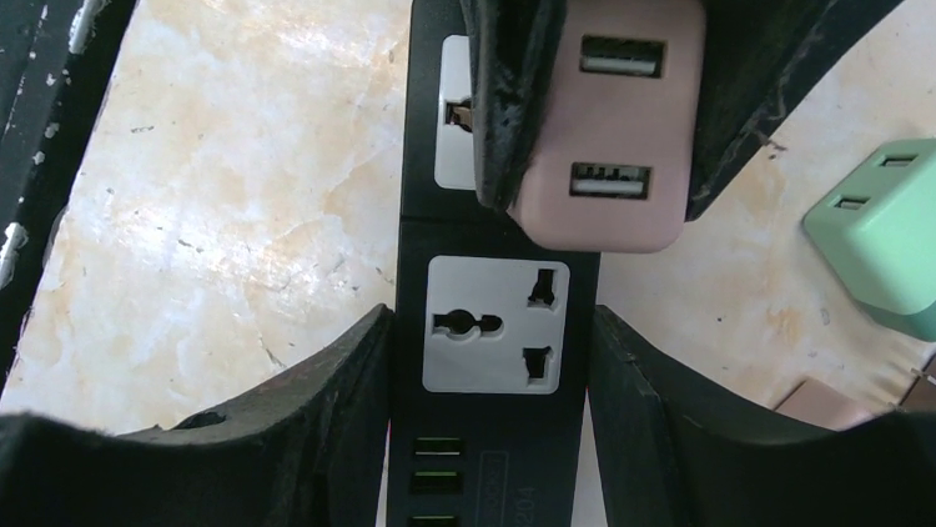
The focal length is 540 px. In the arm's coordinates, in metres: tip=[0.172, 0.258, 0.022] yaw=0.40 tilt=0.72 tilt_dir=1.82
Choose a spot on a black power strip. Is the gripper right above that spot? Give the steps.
Black power strip: at (483, 446)
Where the gripper would land: (497, 315)
Offset right in the picture ≈ -0.006 m
Offset up in the picture ≈ -0.029 m
Picture right, in the arm's axes = (cos(yaw), sin(yaw)) = (cos(0.40), sin(0.40)) = (0.921, 0.389)
Picture up, in the arm's axes = (-sin(yaw), cos(yaw)) = (-0.389, 0.921)
Move = offset right * picture right + offset up * picture up = -0.006 * (0.921, 0.389) + (-0.029) * (-0.389, 0.921) = (0.006, -0.029) m
Target = tip + move = (0.172, 0.258) + (0.006, -0.029) = (0.178, 0.229) m
Length of the move = sqrt(0.006^2 + (-0.029)^2) = 0.030 m
Lined up (within 0.02 m)? 0.030 >= 0.02, so no
